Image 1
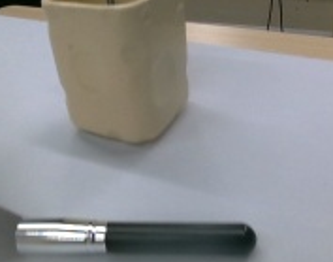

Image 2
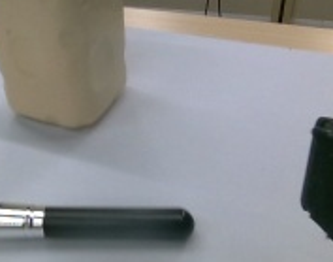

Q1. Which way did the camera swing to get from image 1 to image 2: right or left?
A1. Right.

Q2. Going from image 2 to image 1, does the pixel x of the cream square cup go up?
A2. Yes.

